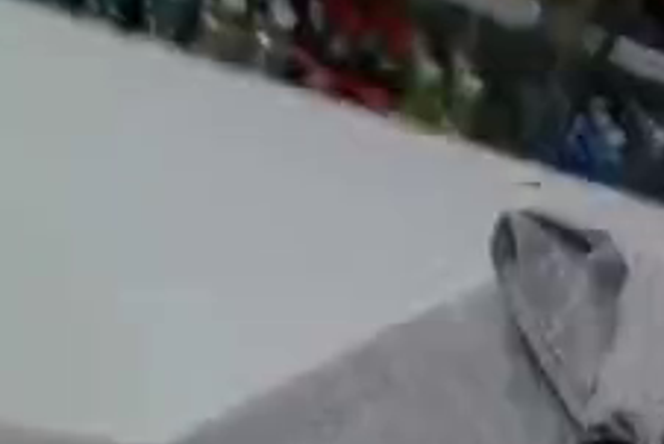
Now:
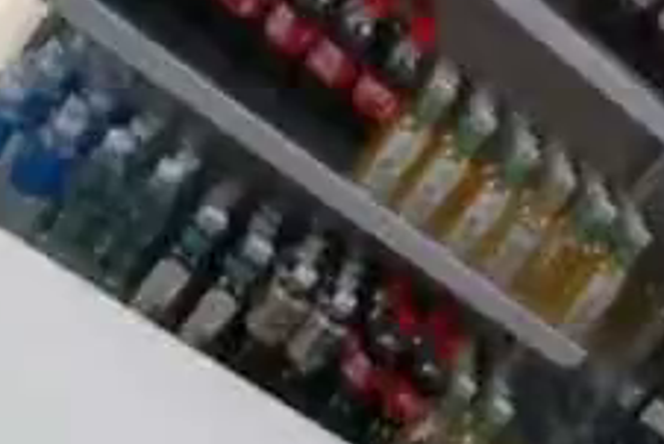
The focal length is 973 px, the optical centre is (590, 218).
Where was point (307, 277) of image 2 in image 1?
[236, 1]
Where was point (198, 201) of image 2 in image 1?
out of view
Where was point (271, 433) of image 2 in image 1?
[277, 116]
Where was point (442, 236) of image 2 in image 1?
out of view
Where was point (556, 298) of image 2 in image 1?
out of view
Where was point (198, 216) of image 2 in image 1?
out of view
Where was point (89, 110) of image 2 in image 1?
out of view
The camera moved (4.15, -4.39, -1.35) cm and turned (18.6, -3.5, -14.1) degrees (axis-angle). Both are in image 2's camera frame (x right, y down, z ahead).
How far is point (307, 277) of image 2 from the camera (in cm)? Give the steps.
Same point in image 1: (236, 1)
Lens distortion: small
Without the rotation = (236, 1) rotated by (-18.6, 3.5, 14.1) degrees = (334, 250)
Shift in x = 334 - 307 = 27 px
Pixels from centre = 334 - 590 = -256 px
Depth = (focal length × move right - pixels from centre × move ahead) / shift = (973 × 4.15 - (-256) × (-1.35)) / 27 = (4037.95 - 345.6) / 27 = 3692.35 / 27 = 136.8 cm
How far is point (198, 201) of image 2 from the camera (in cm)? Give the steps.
Same point in image 1: out of view, so can't triangulate
Depth ≈ 134.7 cm
